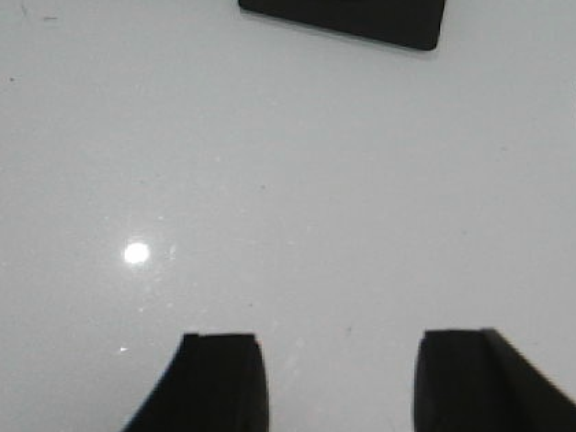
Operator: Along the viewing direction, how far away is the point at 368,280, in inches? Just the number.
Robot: 15.8
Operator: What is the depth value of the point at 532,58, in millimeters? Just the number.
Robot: 534
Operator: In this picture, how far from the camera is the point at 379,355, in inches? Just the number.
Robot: 14.7
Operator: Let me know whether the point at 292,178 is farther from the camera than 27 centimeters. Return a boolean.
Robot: true
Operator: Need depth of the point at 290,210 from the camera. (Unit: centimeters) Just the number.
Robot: 42.8
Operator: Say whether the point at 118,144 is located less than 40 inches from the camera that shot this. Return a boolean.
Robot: true
